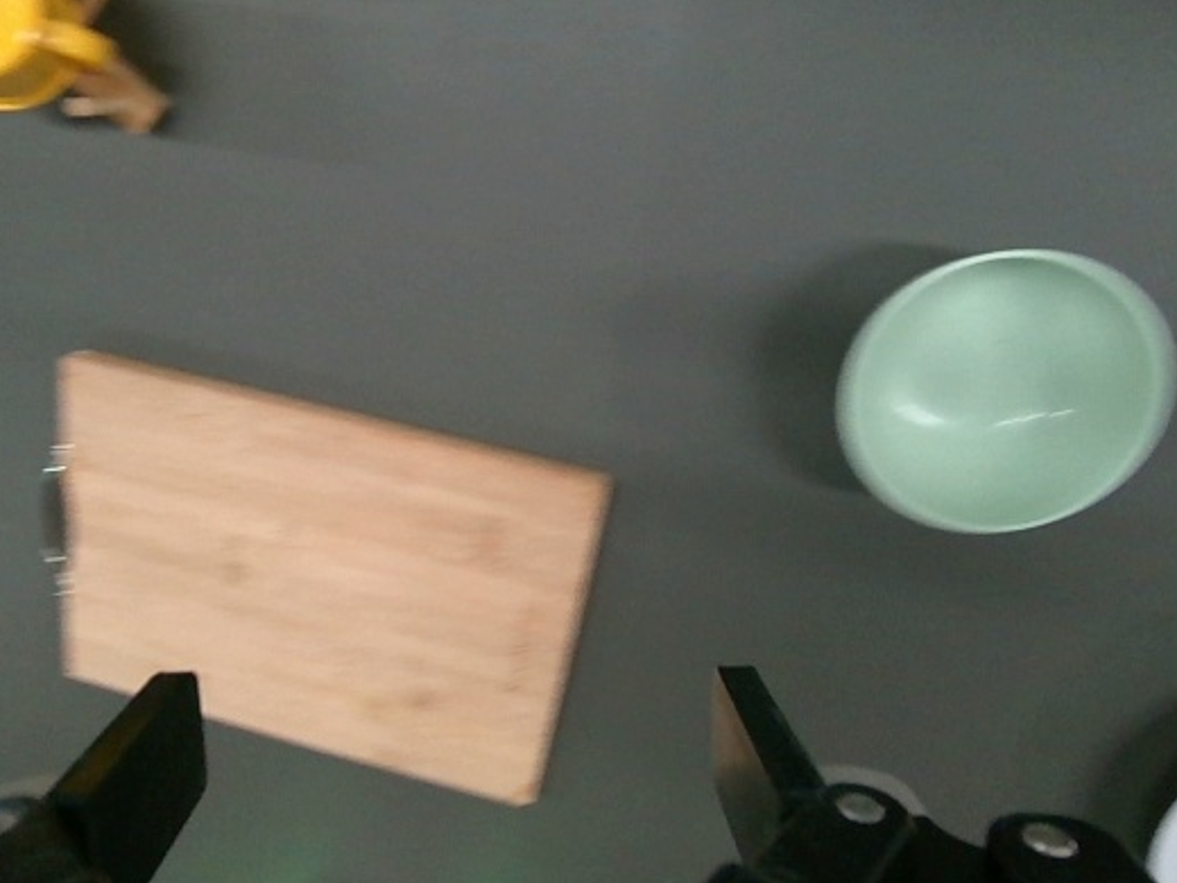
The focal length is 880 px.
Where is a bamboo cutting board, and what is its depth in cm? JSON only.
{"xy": [365, 583], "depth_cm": 53.4}
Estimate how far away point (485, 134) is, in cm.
45.0
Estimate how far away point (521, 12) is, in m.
0.428
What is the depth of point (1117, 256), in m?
0.414
